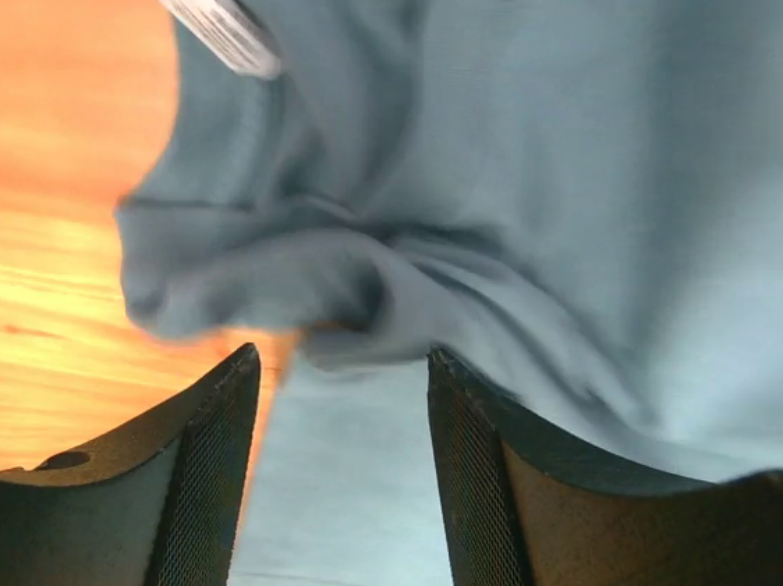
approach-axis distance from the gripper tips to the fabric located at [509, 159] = 5 cm
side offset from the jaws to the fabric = 5 cm right
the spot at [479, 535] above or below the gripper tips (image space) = below
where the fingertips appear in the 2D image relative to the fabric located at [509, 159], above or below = below
